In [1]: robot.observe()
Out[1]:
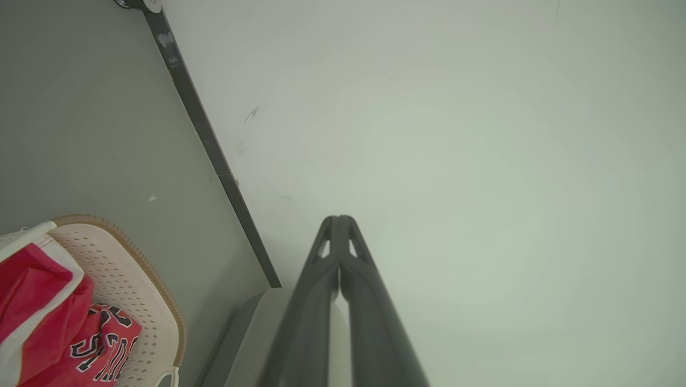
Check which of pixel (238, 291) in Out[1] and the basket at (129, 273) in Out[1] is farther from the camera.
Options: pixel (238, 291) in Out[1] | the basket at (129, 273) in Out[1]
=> pixel (238, 291) in Out[1]
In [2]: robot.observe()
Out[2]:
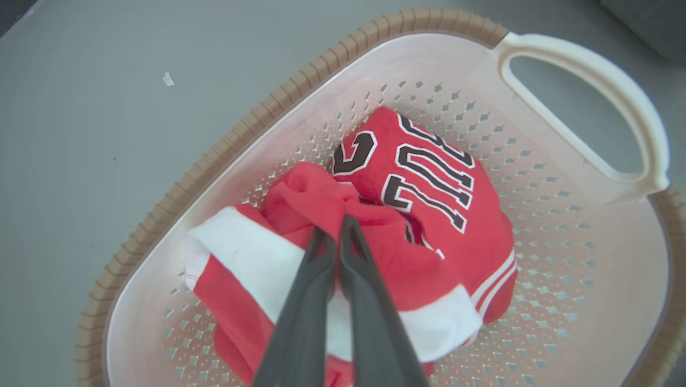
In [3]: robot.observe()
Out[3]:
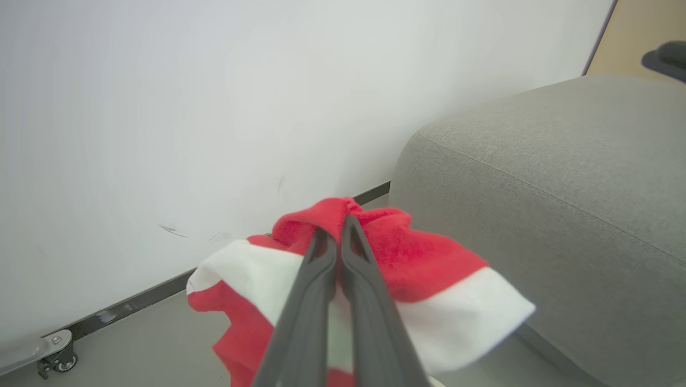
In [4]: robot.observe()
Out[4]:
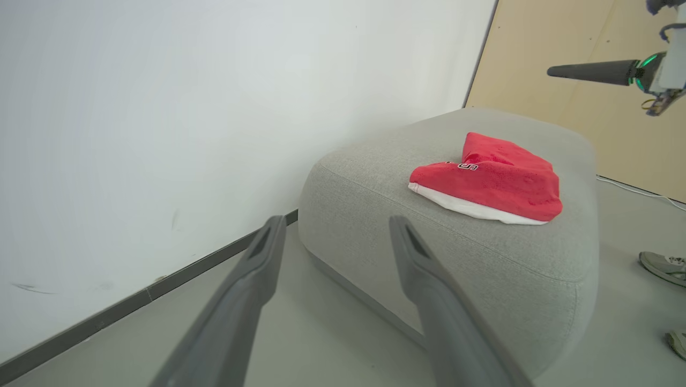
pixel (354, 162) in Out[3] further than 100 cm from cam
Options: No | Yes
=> No
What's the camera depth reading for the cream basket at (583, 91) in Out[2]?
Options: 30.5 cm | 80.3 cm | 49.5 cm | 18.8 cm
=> 30.5 cm
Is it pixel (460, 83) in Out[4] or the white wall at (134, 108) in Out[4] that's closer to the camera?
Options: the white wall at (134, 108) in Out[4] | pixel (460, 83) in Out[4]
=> the white wall at (134, 108) in Out[4]
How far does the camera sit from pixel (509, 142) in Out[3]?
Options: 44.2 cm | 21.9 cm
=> 44.2 cm
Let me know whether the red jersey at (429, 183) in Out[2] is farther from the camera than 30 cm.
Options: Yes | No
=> No
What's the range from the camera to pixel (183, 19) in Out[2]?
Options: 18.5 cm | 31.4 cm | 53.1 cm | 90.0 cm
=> 31.4 cm
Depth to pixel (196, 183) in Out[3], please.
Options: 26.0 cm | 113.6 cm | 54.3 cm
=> 54.3 cm
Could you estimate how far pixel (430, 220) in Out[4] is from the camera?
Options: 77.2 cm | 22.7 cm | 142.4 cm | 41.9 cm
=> 41.9 cm
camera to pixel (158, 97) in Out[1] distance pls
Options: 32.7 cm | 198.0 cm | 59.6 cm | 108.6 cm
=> 59.6 cm
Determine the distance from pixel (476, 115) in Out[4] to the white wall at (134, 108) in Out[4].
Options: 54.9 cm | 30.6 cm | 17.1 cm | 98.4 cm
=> 98.4 cm
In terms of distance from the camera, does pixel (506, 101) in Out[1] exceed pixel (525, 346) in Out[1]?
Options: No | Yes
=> No
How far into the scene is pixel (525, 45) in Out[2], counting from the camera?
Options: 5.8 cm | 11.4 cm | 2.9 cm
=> 11.4 cm
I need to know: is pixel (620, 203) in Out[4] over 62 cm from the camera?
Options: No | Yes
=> Yes
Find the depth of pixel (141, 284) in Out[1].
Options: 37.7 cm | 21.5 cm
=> 37.7 cm
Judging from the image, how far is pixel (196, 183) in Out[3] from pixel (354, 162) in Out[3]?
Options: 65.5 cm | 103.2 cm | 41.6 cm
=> 41.6 cm
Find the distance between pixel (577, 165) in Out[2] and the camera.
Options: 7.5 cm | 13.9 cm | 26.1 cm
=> 13.9 cm
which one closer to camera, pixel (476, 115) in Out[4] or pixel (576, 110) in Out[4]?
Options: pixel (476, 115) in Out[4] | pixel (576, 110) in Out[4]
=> pixel (476, 115) in Out[4]
